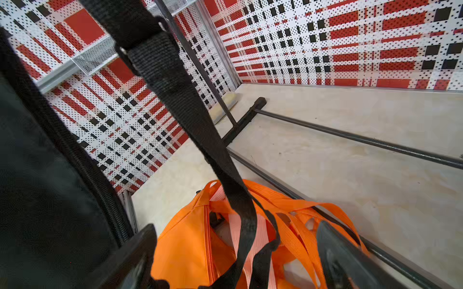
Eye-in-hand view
Input: how far in front of the tool tip is the orange bag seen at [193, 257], along the approach
I need it in centimetres.
Output: 10.4 cm
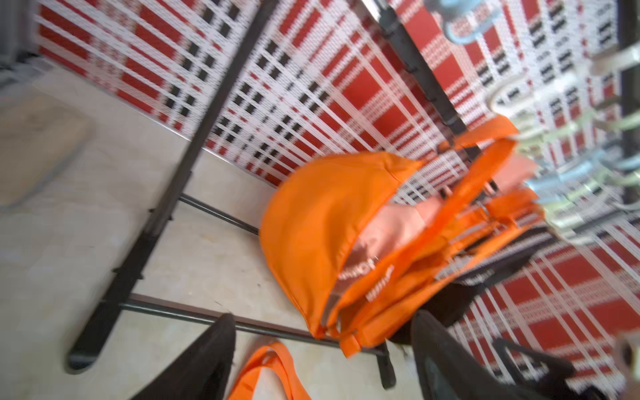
Input: how far in front of the tool tip is the waist bag seen at [325, 203], along the approach
I need it in centimetres.
Output: 24.7 cm
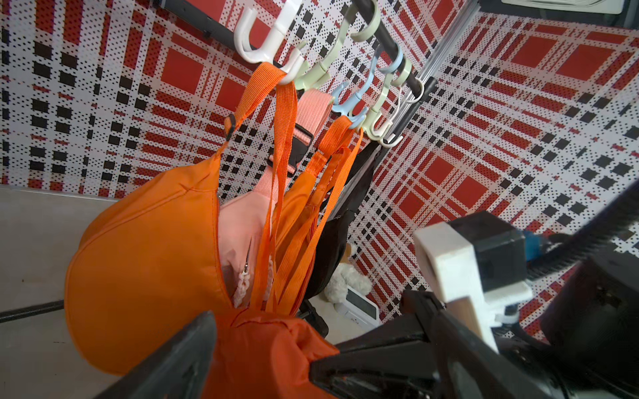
Input: how far in front of the tool tip is the white hook seen at [263, 54], along the approach
I need it in centimetres.
Output: 21.1 cm
